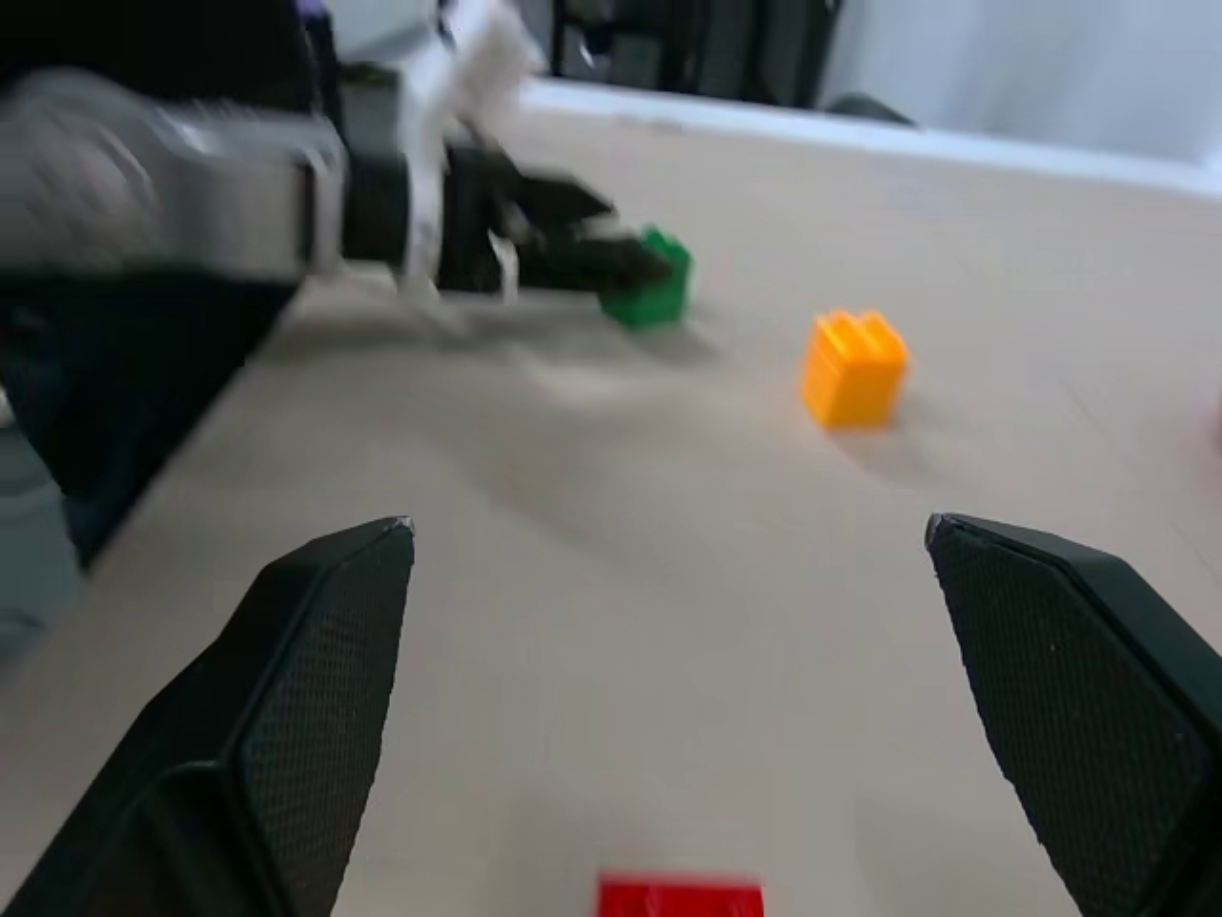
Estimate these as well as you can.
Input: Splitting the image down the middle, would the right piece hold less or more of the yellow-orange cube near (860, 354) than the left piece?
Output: more
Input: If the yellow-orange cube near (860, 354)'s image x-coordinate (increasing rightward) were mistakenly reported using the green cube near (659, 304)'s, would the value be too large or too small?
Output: too small
